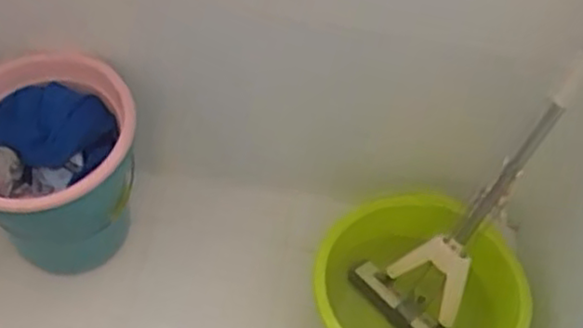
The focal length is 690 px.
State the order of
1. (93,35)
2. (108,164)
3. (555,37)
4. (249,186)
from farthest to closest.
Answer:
(249,186), (93,35), (108,164), (555,37)

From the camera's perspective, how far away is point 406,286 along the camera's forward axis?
4.749 feet

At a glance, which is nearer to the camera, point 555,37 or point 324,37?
point 555,37

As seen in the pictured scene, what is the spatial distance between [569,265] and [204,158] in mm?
890

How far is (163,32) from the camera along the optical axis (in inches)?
58.21

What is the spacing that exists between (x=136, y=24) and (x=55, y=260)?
0.52 meters

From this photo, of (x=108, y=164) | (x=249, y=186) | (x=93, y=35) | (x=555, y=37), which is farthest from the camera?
(x=249, y=186)

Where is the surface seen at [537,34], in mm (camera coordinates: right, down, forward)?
(403, -208, 1194)

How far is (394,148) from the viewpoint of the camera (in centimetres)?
148.3

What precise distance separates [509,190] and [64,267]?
0.85 metres

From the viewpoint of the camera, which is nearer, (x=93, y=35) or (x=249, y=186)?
(x=93, y=35)

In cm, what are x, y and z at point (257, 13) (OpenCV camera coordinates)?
(-7.0, -29.0, 139.4)

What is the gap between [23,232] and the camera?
48.73 inches

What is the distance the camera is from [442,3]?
1.24 m

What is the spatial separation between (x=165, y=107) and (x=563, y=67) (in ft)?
2.77

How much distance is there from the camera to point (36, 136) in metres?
1.36

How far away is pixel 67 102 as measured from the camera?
4.584 ft

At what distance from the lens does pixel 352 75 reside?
1.41 meters

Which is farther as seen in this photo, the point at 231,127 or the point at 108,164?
the point at 231,127

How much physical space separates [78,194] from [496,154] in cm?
79.6

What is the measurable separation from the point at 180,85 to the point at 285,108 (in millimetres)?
241

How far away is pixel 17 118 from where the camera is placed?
1.37 m

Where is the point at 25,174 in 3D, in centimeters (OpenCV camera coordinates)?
(-52.7, 2.1, 134.5)
